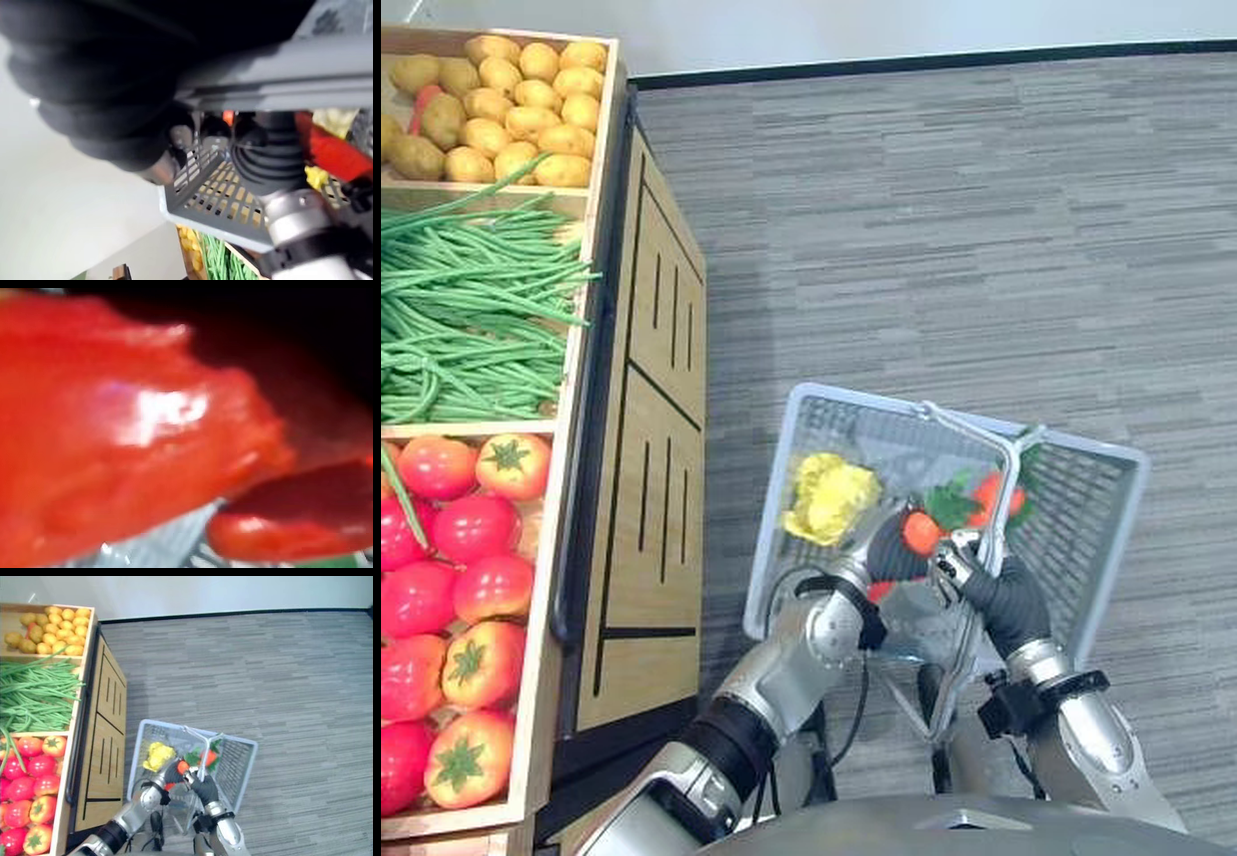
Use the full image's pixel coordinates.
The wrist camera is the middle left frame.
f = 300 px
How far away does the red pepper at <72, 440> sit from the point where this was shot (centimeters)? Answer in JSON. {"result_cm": 5.4}
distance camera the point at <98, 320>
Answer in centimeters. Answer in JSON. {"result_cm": 6.0}
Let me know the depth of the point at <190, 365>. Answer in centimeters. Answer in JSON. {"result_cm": 6.2}
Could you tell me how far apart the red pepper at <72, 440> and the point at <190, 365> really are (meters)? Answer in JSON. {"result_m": 0.027}
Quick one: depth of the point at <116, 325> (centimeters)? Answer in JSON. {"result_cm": 6.1}
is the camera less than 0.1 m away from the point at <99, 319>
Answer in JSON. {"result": true}
